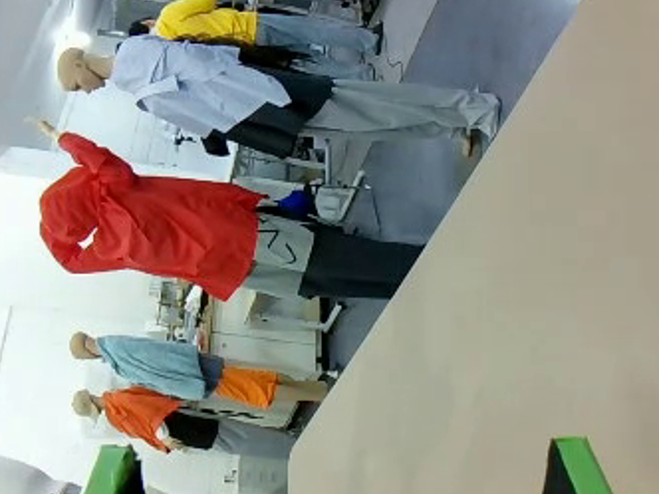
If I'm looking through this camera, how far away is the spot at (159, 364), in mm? 4032 mm
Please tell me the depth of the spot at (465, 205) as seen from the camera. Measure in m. 0.723 m
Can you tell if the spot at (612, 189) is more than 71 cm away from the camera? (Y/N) N
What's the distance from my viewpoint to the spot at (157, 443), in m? 4.553 m
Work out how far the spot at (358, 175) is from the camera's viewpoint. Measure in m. 4.274 m
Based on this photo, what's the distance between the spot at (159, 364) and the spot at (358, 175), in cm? 160.9 cm
